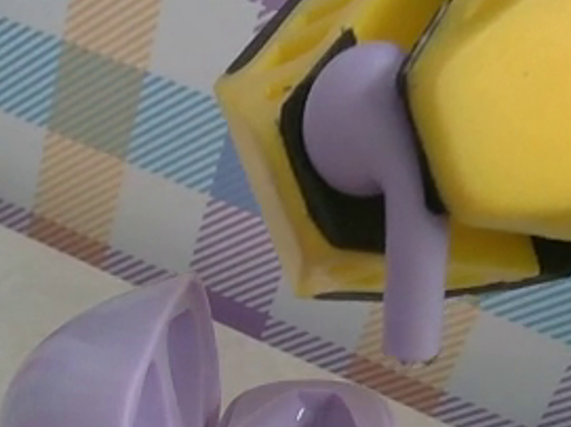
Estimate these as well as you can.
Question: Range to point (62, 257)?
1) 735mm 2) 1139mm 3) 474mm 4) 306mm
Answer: 1

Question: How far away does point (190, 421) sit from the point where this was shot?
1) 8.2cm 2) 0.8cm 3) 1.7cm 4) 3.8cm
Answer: 1

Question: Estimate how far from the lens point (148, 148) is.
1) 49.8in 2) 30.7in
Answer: 2

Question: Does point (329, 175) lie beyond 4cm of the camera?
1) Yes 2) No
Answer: 1

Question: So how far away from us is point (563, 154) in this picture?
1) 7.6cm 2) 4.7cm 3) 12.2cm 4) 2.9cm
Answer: 1

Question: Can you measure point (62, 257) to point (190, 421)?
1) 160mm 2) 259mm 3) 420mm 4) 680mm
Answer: 4

